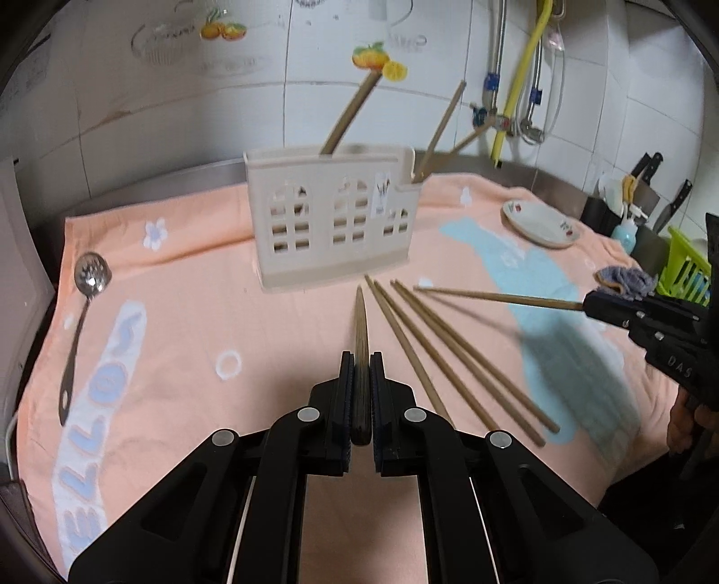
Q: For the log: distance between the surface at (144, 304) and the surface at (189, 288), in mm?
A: Just about 65 mm.
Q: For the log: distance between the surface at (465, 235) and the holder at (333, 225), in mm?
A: Just about 275 mm.
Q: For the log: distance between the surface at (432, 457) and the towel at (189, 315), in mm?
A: Just about 279 mm.
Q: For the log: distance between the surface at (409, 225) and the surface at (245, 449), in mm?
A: Just about 305 mm.
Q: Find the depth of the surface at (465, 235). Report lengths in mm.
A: About 451 mm.
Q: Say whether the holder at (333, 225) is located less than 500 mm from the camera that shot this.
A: yep
